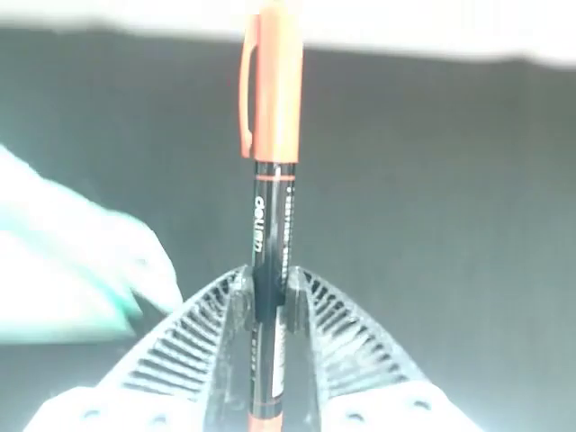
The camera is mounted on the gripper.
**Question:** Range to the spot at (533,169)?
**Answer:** It's about 32.1 centimeters away.

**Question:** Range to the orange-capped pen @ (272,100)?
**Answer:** It's about 12.1 centimeters away.

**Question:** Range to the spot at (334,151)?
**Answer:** It's about 34.0 centimeters away.

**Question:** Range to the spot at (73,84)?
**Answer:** It's about 38.2 centimeters away.

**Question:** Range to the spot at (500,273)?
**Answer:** It's about 28.7 centimeters away.

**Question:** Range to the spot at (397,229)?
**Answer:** It's about 30.5 centimeters away.

